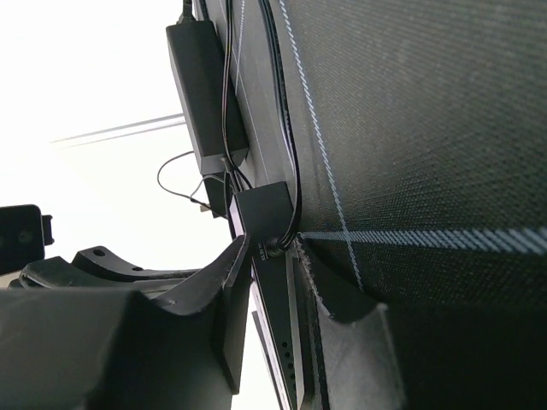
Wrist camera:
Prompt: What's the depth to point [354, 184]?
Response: 8.3 centimetres or so.

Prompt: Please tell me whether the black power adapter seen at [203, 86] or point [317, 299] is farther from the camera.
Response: The black power adapter seen at [203, 86] is the farther one.

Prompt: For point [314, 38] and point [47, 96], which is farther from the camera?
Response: Point [47, 96] is further.

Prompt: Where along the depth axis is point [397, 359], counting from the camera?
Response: 3.2 centimetres, roughly.

